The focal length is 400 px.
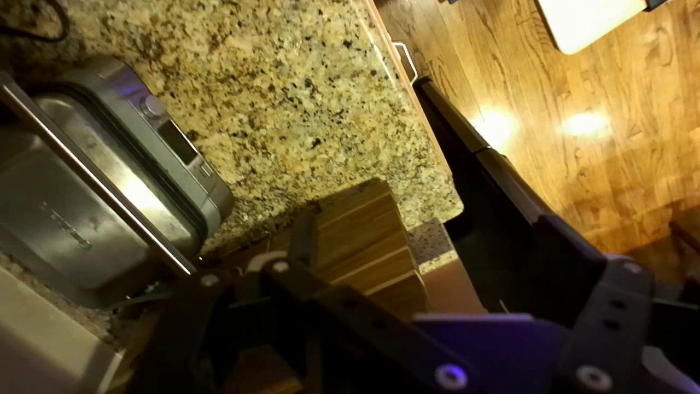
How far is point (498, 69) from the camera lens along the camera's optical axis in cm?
159.4

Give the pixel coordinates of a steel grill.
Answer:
(82,180)

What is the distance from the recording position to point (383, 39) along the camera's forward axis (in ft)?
1.965

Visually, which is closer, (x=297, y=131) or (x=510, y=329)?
(x=510, y=329)

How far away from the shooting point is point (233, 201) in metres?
0.678

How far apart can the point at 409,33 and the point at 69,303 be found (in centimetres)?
134.5

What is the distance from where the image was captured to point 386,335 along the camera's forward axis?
82mm

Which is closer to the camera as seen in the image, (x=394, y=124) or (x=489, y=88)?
(x=394, y=124)

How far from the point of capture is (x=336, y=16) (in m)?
0.567

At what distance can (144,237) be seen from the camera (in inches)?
19.08

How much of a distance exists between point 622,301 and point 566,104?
1.841 m

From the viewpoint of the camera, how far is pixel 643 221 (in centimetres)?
200.1

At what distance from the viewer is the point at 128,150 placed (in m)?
0.532

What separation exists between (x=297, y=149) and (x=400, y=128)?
0.566 feet

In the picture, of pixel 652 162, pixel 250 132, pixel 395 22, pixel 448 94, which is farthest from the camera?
pixel 652 162

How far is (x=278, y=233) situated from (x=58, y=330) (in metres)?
0.376

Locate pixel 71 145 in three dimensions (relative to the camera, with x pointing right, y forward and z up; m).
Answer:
(-0.302, 0.430, 0.056)

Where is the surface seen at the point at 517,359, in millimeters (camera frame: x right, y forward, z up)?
(34, 84, -34)
